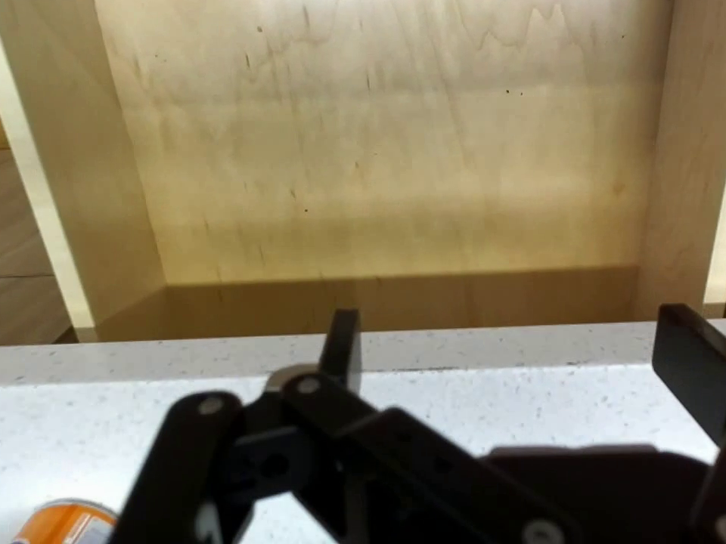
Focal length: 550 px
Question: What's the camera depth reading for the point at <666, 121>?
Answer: Around 0.324m

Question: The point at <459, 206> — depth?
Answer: Around 0.371m

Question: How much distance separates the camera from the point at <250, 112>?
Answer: Around 0.359m

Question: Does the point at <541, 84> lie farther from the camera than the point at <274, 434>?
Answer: Yes

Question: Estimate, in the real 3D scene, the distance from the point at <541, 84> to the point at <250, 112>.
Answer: Around 0.184m

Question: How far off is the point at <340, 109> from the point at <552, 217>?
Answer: Around 0.158m

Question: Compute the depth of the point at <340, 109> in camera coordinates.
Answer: Around 0.352m

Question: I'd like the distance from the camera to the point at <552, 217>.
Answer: Around 0.367m

